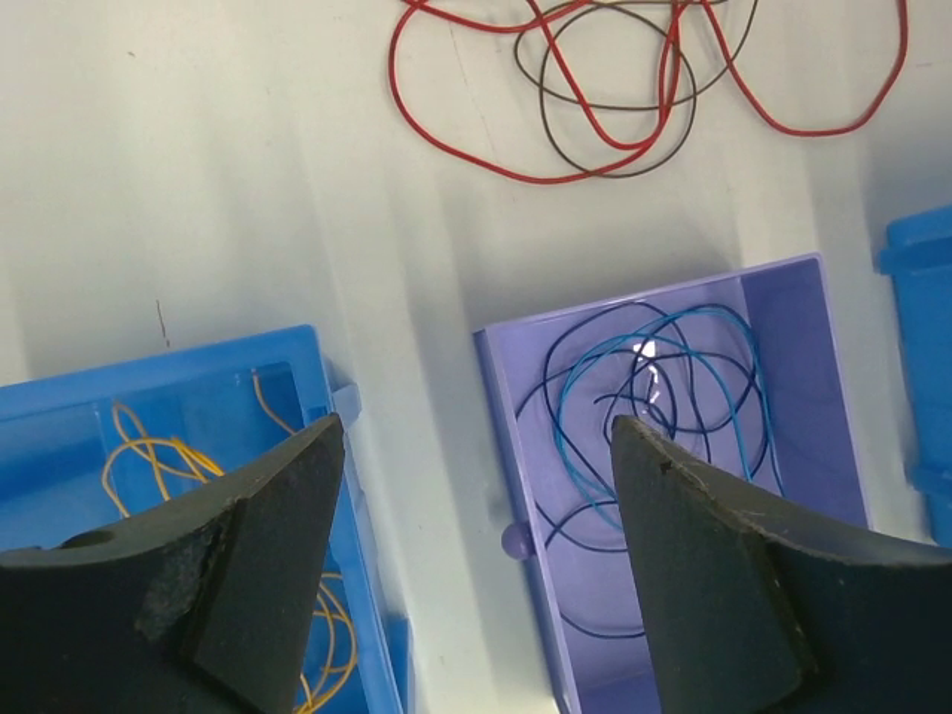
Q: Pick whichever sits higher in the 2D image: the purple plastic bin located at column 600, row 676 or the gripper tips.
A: the gripper tips
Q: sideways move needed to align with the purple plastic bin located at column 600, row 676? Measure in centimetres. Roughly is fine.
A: right 7
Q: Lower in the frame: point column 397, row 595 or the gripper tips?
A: point column 397, row 595
